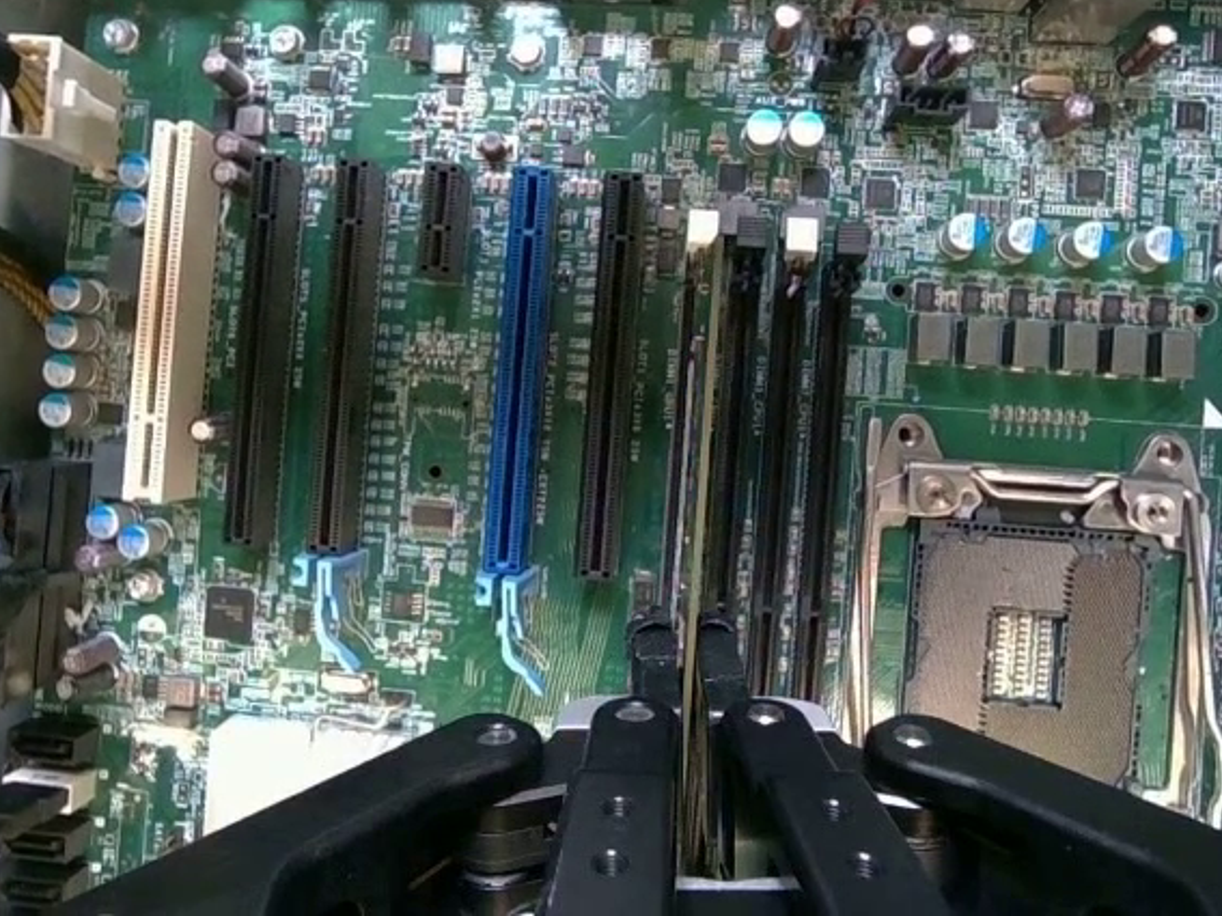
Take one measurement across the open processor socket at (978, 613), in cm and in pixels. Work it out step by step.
True span ≈ 7.5 cm
Edges: (853, 605), (1210, 629)
Span in the image = √((1210 - 853)² + (629 - 605)²) = 358 px
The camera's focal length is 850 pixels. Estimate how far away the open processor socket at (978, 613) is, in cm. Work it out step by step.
Distance = focal length × true span / span in the image = 850 × 7.5 / 358 = 17.8 cm
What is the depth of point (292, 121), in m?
0.201
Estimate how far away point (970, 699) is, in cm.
18.5
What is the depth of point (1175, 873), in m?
0.073
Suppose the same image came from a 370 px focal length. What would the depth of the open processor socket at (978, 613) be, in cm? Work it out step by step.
Distance = focal length × true span / span in the image = 370 × 7.5 / 358 = 7.8 cm
